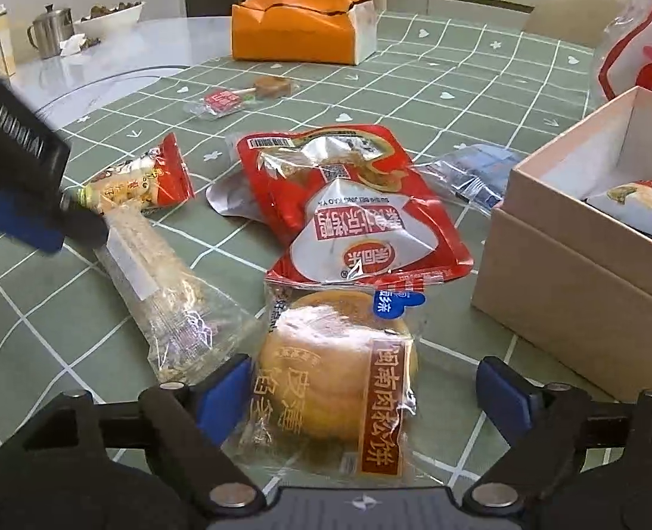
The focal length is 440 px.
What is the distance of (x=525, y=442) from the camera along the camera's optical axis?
6.7cm

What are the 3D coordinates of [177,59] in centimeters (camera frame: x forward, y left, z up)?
(55.3, 21.3, 28.4)

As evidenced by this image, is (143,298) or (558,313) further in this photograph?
(143,298)

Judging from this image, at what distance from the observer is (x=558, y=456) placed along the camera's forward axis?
0.201 feet

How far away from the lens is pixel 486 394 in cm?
11.4

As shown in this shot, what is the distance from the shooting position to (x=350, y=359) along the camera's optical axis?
12.5 cm

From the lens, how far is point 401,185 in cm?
22.7

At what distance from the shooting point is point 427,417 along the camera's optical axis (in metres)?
0.145

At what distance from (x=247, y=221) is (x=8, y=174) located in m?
0.145

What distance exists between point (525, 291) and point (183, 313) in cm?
12.8

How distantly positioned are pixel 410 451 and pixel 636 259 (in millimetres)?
96

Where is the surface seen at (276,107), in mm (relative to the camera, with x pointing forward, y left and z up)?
(365, 44, 135)

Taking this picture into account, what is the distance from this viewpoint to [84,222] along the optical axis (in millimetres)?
151

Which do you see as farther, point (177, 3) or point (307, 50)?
point (177, 3)

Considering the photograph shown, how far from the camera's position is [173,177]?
25.5 centimetres

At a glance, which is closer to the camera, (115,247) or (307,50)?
(115,247)

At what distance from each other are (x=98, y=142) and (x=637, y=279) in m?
0.389
